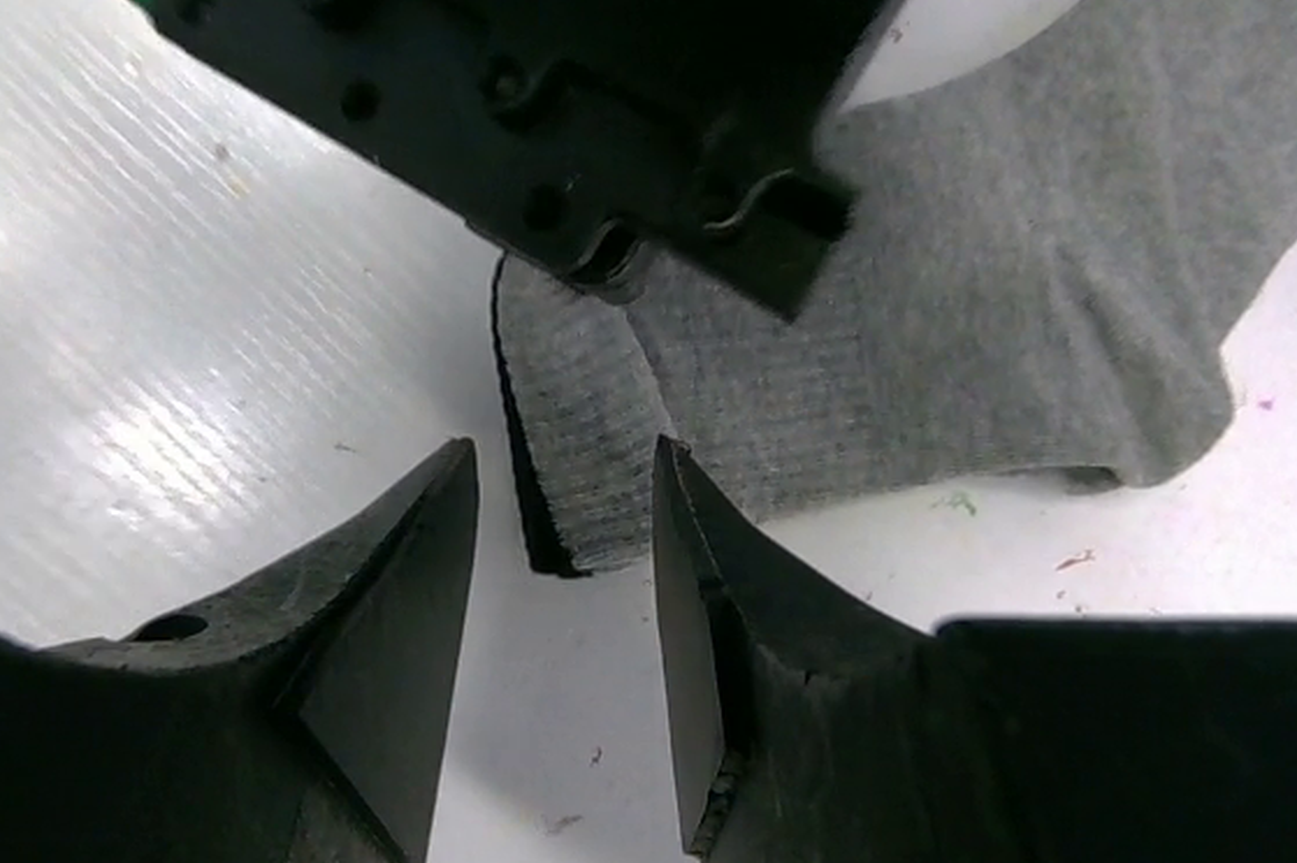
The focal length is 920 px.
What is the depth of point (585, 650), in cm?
18.5
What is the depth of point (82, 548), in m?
0.171
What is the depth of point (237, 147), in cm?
17.6
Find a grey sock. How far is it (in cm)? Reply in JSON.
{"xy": [1077, 209], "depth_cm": 20.3}
